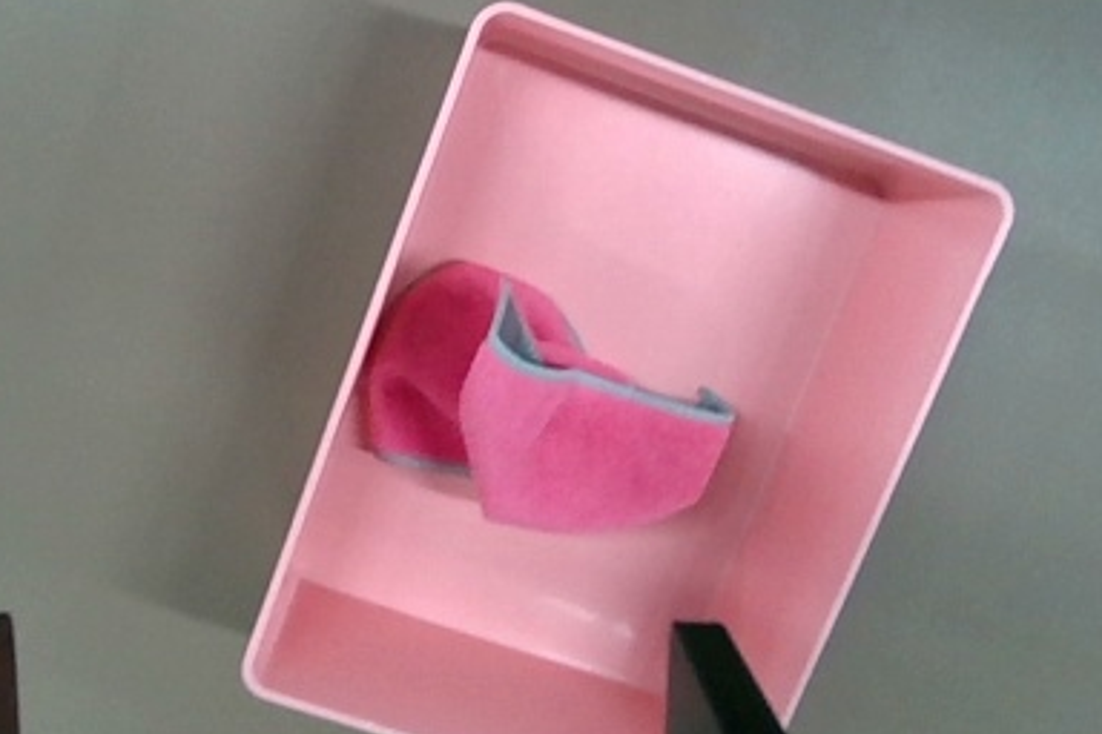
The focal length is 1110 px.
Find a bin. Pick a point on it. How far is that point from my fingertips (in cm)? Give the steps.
Where the fingertips would meet: pixel (353, 646), depth ≈ 16.4 cm
Bin: pixel (477, 655), depth ≈ 57.4 cm
Ahead = object depth - fingertip depth = 57.4 - 16.4 = 41.0 cm
Right of the fingertips ≈ 3.7 cm
Down from the fingertips ≈ 15.4 cm
Total distance = sqrt(ahead^2 + right^2 + down^2) = sqrt(41.0^2 + 3.7^2 + 15.4^2) = 44.0 cm
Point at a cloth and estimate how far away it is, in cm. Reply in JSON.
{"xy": [549, 425], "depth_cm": 48.9}
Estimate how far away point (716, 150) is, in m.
0.554
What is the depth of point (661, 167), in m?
0.555
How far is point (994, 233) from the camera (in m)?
0.461
